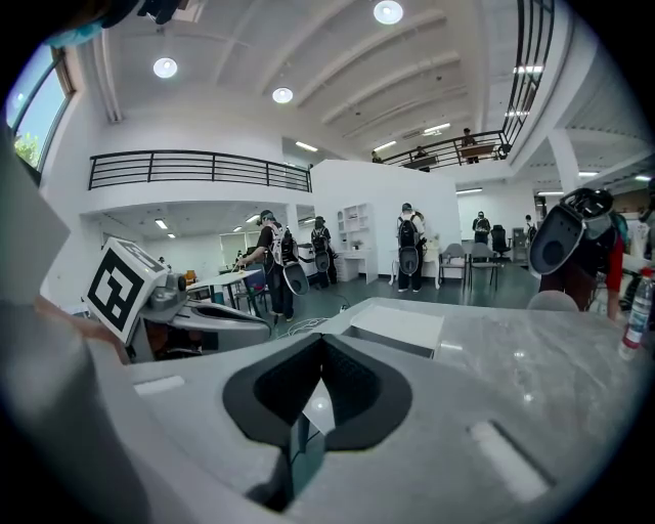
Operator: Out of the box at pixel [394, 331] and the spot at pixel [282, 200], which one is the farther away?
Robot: The spot at pixel [282, 200].
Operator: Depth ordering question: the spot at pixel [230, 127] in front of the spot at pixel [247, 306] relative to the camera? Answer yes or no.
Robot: No.
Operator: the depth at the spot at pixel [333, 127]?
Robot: 4.95 metres.
